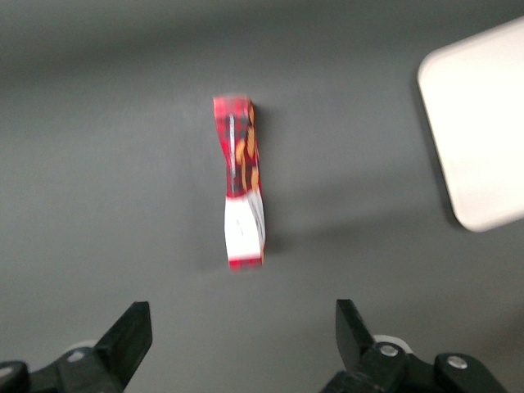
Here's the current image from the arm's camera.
**Which way, up or down in the wrist camera picture, should the jaws move so they point straight at the red cookie box seen at (241, 193)?**
up

**How far past the fingertips, in the pointing direction, is the red cookie box seen at (241, 193) (mm)? Number only.**
221

